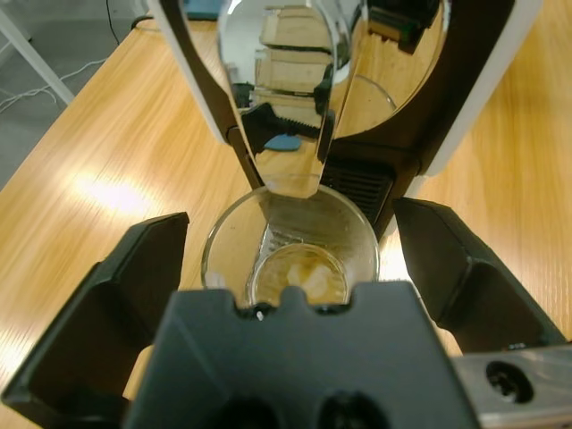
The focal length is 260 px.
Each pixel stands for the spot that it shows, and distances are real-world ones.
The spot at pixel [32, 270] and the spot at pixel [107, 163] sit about 127 mm from each other.
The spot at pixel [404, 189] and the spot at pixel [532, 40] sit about 358 mm from each other.
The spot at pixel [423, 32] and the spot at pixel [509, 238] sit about 210 mm from each other.
